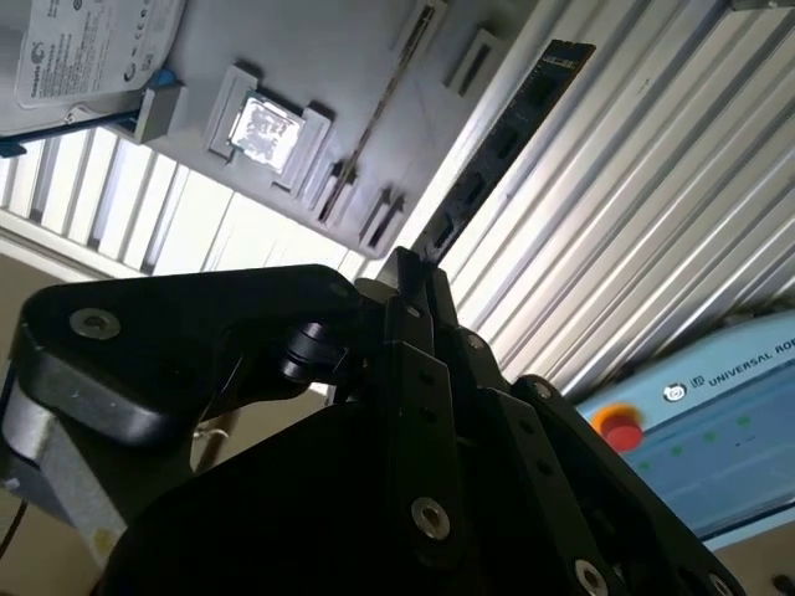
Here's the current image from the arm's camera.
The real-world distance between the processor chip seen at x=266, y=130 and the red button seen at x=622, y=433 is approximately 326 millimeters.
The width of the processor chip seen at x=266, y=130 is 36 millimeters.
